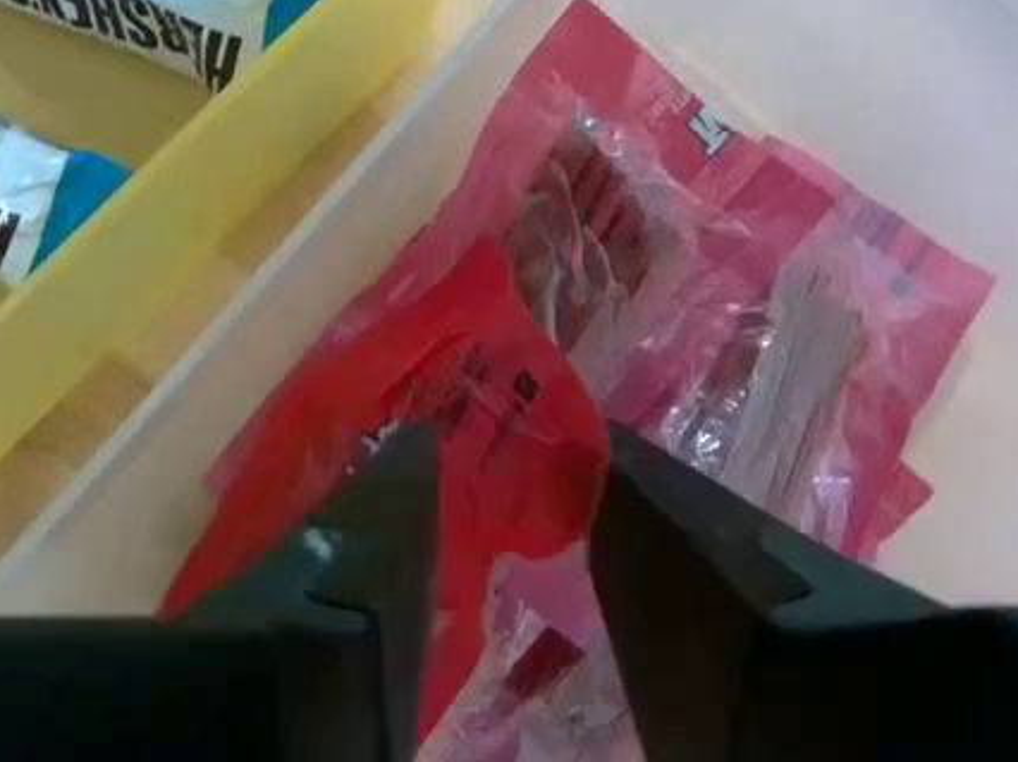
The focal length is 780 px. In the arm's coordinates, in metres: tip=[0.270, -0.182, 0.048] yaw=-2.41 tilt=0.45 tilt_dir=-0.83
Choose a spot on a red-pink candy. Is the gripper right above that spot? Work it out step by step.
Red-pink candy: at (493, 414)
Going straight down, the gripper lands at: (525, 461)
Error right in the picture ≈ -0.005 m
Error up in the picture ≈ 0.006 m
Picture right, in the arm's axes = (cos(yaw), sin(yaw)) = (cos(-2.41), sin(-2.41)) = (-0.744, -0.668)
Picture up, in the arm's axes = (-sin(yaw), cos(yaw)) = (0.668, -0.744)
Move = error right * picture right + error up * picture up = -0.005 * (-0.744, -0.668) + 0.006 * (0.668, -0.744) = (0.008, -0.001) m
Goal = tip + move = (0.270, -0.182) + (0.008, -0.001) = (0.278, -0.183) m
Length of the move = sqrt(0.008^2 + (-0.001)^2) = 0.008 m
Lined up (within 0.02 m)? 0.008 < 0.02, so yes
